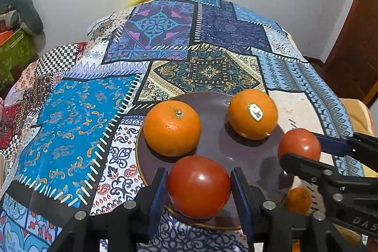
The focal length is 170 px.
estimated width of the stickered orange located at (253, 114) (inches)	2.5
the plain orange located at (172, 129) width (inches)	2.4
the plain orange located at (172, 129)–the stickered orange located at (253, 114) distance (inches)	3.7
